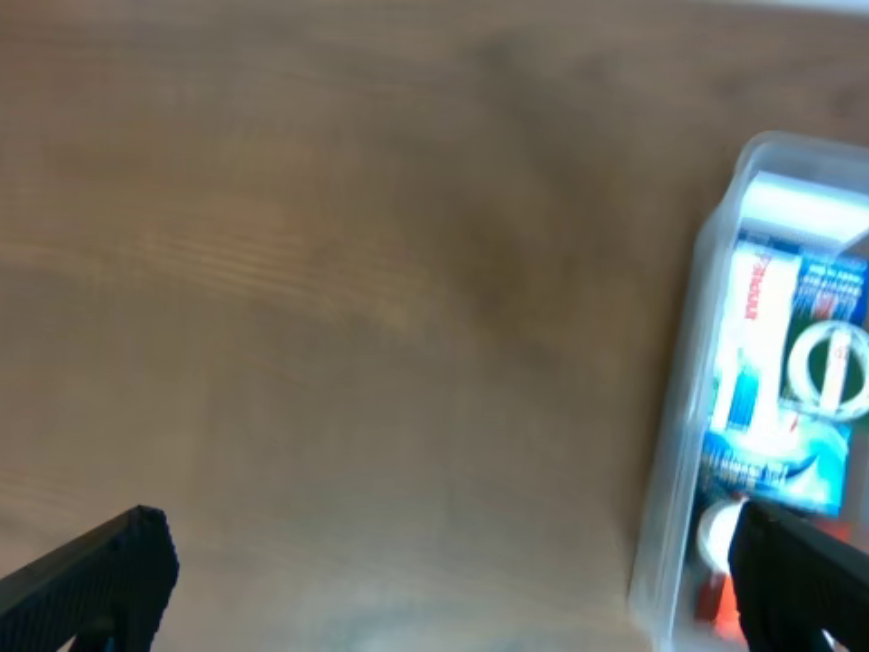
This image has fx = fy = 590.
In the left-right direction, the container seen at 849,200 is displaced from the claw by 27.3cm right.
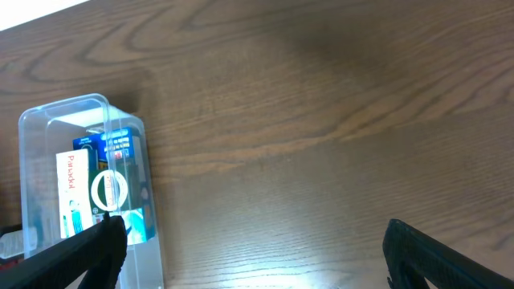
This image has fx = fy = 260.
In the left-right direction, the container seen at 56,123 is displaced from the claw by 29.3cm left.
